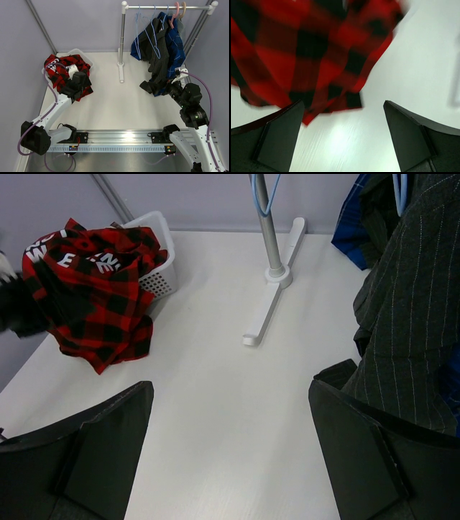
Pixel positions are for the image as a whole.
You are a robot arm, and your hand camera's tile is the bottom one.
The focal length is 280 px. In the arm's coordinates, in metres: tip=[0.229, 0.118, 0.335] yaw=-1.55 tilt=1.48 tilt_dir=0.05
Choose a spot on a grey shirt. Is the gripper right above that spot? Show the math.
Grey shirt: at (410, 333)
Going straight down, the gripper lands at: (300, 486)
Offset right in the picture ≈ 0.113 m
Offset up in the picture ≈ 0.052 m
Picture right, in the arm's axes = (cos(yaw), sin(yaw)) = (cos(-1.55), sin(-1.55)) = (0.021, -1.000)
Picture up, in the arm's axes = (-sin(yaw), cos(yaw)) = (1.000, 0.021)
Move = offset right × picture right + offset up × picture up = 0.113 × (0.021, -1.000) + 0.052 × (1.000, 0.021) = (0.054, -0.112) m
New position = tip + move = (0.229, 0.118) + (0.054, -0.112) = (0.283, 0.006) m
Distance to move = √(0.054² + (-0.112)²) = 0.124 m
Lined up (within 0.02 m)? 0.124 ≥ 0.02, so no
